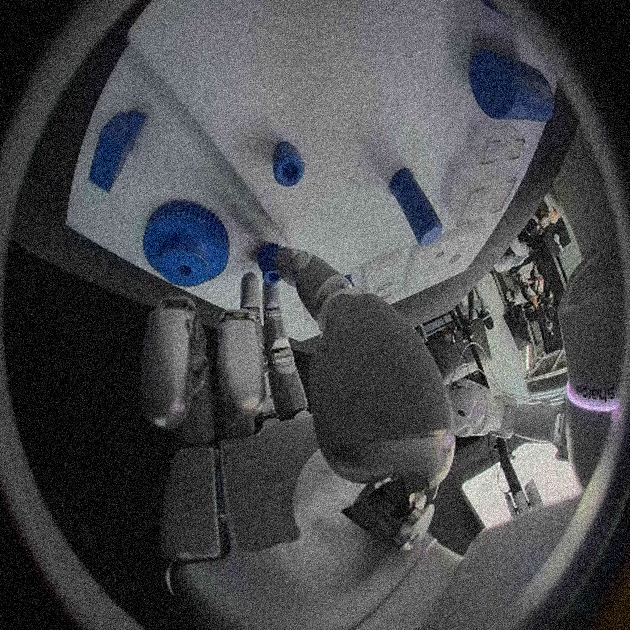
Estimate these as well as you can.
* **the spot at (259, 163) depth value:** 0.069 m.
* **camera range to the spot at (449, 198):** 0.121 m.
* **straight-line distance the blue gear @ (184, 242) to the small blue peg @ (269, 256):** 0.062 m.
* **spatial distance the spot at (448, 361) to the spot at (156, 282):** 1.805 m.
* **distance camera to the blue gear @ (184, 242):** 0.085 m.
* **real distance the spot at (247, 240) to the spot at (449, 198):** 0.182 m.
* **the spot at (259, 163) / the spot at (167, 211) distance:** 0.059 m.
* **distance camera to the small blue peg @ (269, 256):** 0.128 m.
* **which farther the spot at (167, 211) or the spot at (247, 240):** The spot at (247, 240).
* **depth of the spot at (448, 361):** 1.258 m.
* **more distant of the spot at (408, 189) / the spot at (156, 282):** The spot at (156, 282).
